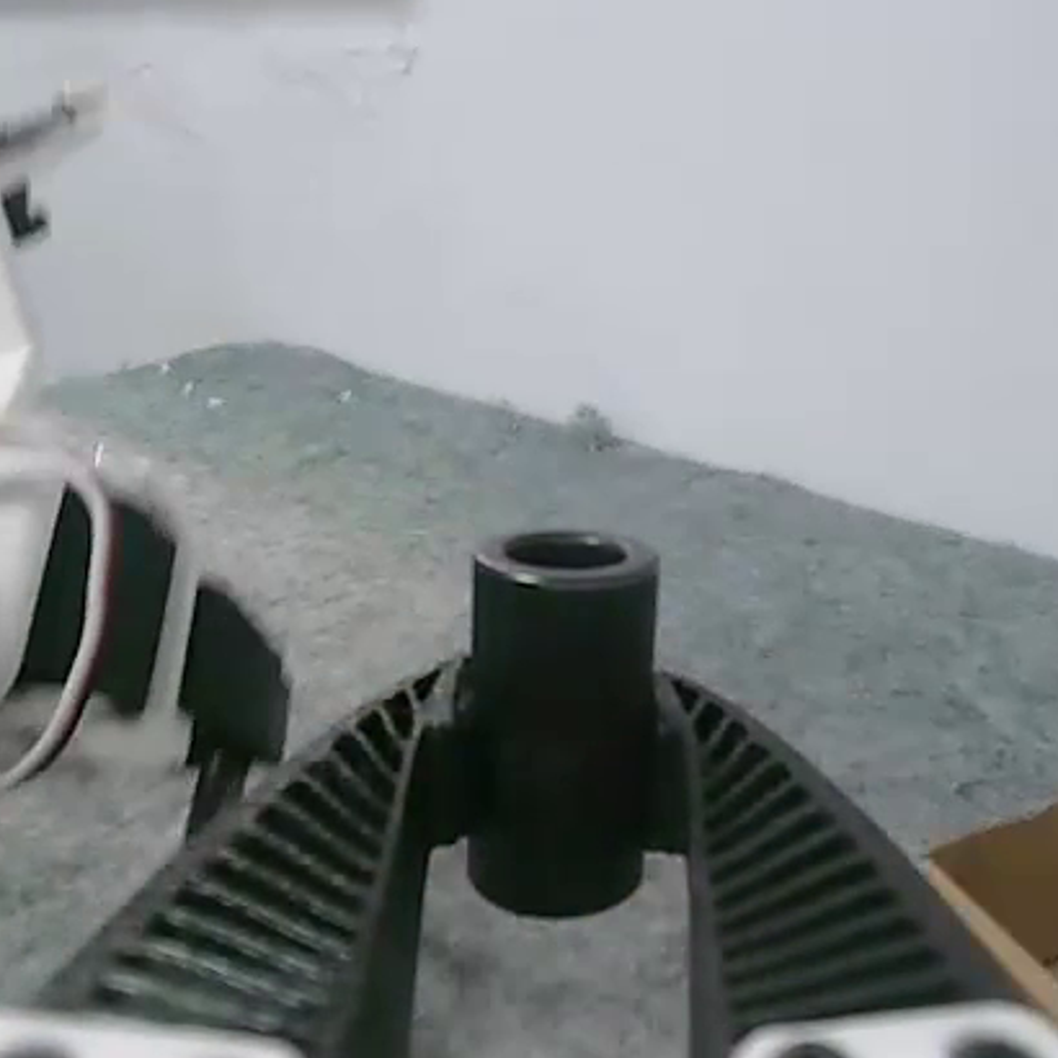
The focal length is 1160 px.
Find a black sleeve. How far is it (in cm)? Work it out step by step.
Position in the image: (566, 685)
Opposite edges: (551, 918), (566, 531)
Apparent size = √((566 - 551)² + (918 - 531)²) = 387 px
Real size ≈ 4.0 cm
Depth = focal length × real size / apparent size = 1160 × 4.0 / 387 = 12.0 cm
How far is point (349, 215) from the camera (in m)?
0.719
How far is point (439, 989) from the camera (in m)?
0.250
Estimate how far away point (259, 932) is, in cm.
8.4
